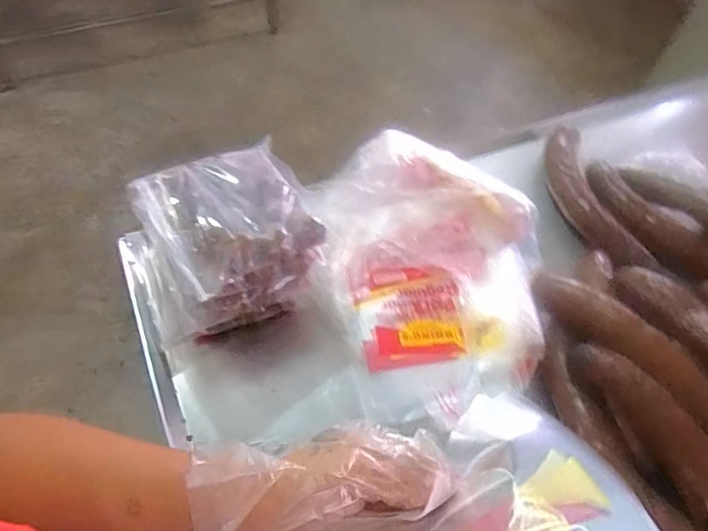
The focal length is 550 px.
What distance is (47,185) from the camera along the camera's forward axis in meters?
1.744

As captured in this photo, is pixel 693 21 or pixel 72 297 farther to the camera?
pixel 693 21

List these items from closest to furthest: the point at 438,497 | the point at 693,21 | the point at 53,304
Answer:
the point at 438,497 < the point at 53,304 < the point at 693,21

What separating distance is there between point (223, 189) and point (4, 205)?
61.95 inches

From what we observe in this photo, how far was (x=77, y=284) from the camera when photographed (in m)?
1.480

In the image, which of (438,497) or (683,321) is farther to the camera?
(683,321)

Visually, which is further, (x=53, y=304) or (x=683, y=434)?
(x=53, y=304)

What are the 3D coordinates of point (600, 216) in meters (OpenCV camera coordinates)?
(0.278, -0.057, 0.632)

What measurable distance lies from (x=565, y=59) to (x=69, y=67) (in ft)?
6.624

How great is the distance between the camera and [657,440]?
46.9cm

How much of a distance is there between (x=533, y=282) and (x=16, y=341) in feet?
4.470

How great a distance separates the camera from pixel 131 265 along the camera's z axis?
57.6cm

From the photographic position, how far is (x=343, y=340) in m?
0.554

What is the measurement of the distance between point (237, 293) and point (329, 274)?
0.106 m

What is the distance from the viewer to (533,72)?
7.389 feet

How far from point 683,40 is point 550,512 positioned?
1.957 meters

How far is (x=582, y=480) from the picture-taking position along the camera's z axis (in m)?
0.304

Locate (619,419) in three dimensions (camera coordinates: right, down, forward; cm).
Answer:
(22.9, 13.2, 48.8)

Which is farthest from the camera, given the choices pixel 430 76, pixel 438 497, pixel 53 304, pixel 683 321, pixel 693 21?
pixel 430 76

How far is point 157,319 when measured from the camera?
0.509 meters

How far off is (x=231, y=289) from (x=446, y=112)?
1873 mm

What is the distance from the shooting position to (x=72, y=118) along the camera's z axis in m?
1.953

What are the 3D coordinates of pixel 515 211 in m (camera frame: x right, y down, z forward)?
(0.172, -0.058, 0.595)
